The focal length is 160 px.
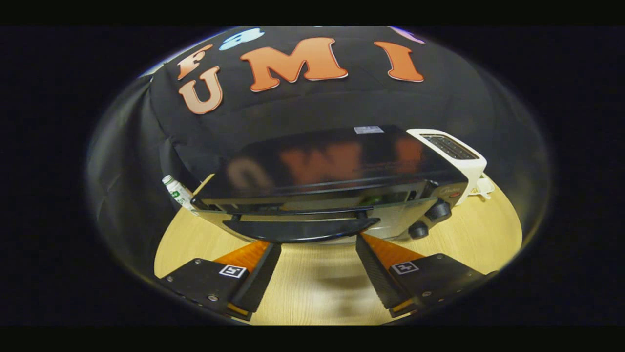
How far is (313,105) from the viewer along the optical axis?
549 mm

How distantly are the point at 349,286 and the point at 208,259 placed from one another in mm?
370

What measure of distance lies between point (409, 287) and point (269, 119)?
0.699 meters

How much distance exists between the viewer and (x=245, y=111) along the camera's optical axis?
569 mm

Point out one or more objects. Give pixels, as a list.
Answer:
- black toaster oven (337,161)
- wooden table (479,234)
- white slot toaster (456,154)
- curved black door handle (300,229)
- green label (177,193)

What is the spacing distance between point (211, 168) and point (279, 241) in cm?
95.9

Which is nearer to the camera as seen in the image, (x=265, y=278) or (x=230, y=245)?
(x=265, y=278)

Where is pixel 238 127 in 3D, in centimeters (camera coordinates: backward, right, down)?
(-62.7, -35.7, -28.8)

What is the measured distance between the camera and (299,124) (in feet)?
2.005

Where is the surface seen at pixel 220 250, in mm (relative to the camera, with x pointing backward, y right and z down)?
(-336, -259, 210)

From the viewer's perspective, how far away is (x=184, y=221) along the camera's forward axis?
471 millimetres

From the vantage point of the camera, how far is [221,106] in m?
0.546

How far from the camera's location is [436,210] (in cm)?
14.6

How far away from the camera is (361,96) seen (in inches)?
19.98

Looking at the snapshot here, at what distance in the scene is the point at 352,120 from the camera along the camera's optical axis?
1.911 feet

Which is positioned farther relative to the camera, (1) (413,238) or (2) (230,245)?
(2) (230,245)

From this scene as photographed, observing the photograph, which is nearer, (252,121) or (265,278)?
(265,278)

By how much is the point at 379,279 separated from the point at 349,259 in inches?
8.23
